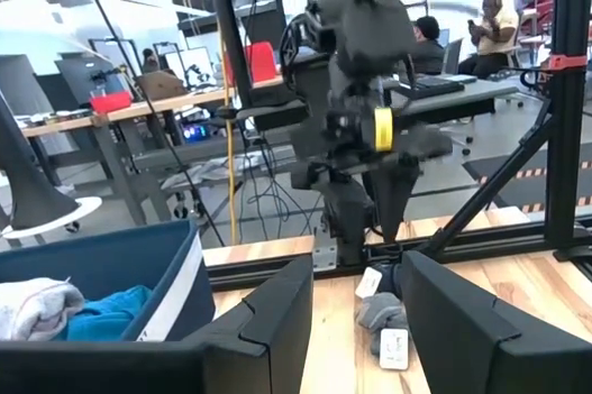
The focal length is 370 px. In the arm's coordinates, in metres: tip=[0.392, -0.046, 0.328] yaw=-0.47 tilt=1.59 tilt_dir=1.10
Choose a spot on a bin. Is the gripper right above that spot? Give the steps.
Bin: at (148, 256)
Going straight down, the gripper lands: below the picture
Gap right in the picture ≈ -0.218 m
Gap up in the picture ≈ 0.238 m
Picture right, in the arm's axes = (cos(yaw), sin(yaw)) = (cos(-0.47), sin(-0.47)) = (0.892, -0.453)
Picture up, in the arm's axes = (-sin(yaw), cos(yaw)) = (0.453, 0.892)
Move = gap right × picture right + gap up × picture up = -0.218 × (0.892, -0.453) + 0.238 × (0.453, 0.892) = (-0.087, 0.311) m
Goal = tip + move = (0.392, -0.046) + (-0.087, 0.311) = (0.305, 0.265) m
Length of the move = √((-0.087)² + 0.311²) = 0.323 m
Lined up (within 0.02 m)? 0.323 ≥ 0.02, so no
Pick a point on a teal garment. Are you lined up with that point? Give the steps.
Teal garment: at (98, 324)
Going straight down, the gripper lands: below the picture
Gap right in the picture ≈ -0.223 m
Gap up in the picture ≈ 0.148 m
Picture right, in the arm's axes = (cos(yaw), sin(yaw)) = (cos(-0.47), sin(-0.47)) = (0.892, -0.453)
Picture up, in the arm's axes = (-sin(yaw), cos(yaw)) = (0.453, 0.892)
Move = gap right × picture right + gap up × picture up = -0.223 × (0.892, -0.453) + 0.148 × (0.453, 0.892) = (-0.132, 0.233) m
Goal = tip + move = (0.392, -0.046) + (-0.132, 0.233) = (0.260, 0.187) m
Length of the move = √((-0.132)² + 0.233²) = 0.268 m
Lined up (within 0.02 m)? 0.268 ≥ 0.02, so no
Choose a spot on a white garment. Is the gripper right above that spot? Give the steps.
White garment: at (18, 310)
Going straight down, the gripper lands: below the picture
Gap right in the picture ≈ -0.254 m
Gap up in the picture ≈ 0.125 m
Picture right, in the arm's axes = (cos(yaw), sin(yaw)) = (cos(-0.47), sin(-0.47)) = (0.892, -0.453)
Picture up, in the arm's axes = (-sin(yaw), cos(yaw)) = (0.453, 0.892)
Move = gap right × picture right + gap up × picture up = -0.254 × (0.892, -0.453) + 0.125 × (0.453, 0.892) = (-0.170, 0.227) m
Goal = tip + move = (0.392, -0.046) + (-0.170, 0.227) = (0.222, 0.181) m
Length of the move = √((-0.170)² + 0.227²) = 0.284 m
Lined up (within 0.02 m)? 0.284 ≥ 0.02, so no
